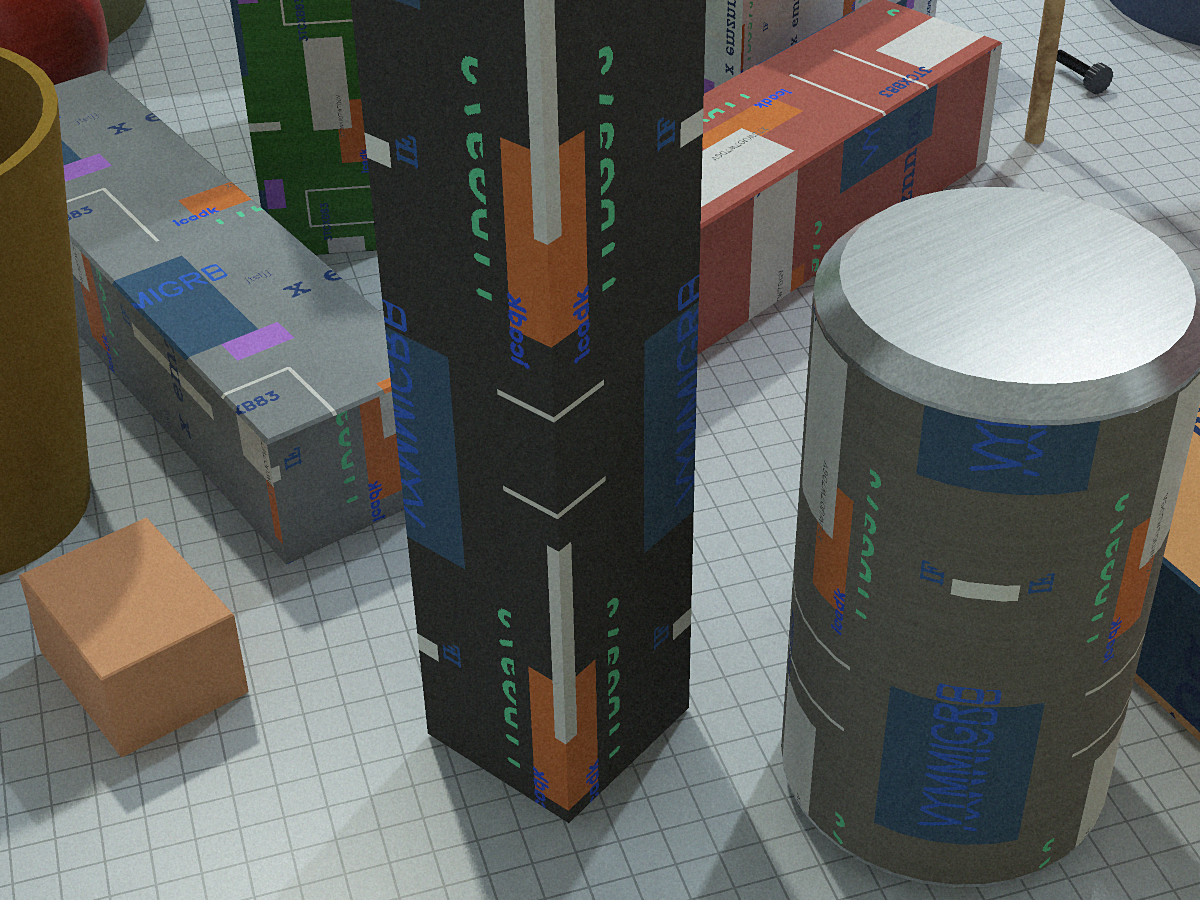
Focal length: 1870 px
Is it the case that the bolt at (x=1091, y=75) is closer to the camera than the box at (x=226, y=327)? (Y/N)
Answer: N
At what distance from the camera does the block at (x=135, y=635) appear (mm)? Reply in plain English.
Answer: The block at (x=135, y=635) sits about 387 mm away.
What's the camera's distance to the can at (x=981, y=524) (mm)? Reply in plain English.
Answer: It's about 302 mm away.
Hey, which is nearer the camera, the spot at pixel (x=805, y=472) or the spot at pixel (x=874, y=192)? Reply in plain English.
Answer: The spot at pixel (x=805, y=472) is nearer the lens.
nearer the camera? the spot at pixel (x=273, y=293) or the spot at pixel (x=593, y=660)
Reply in plain English.
Answer: The spot at pixel (x=593, y=660) is the nearer one.
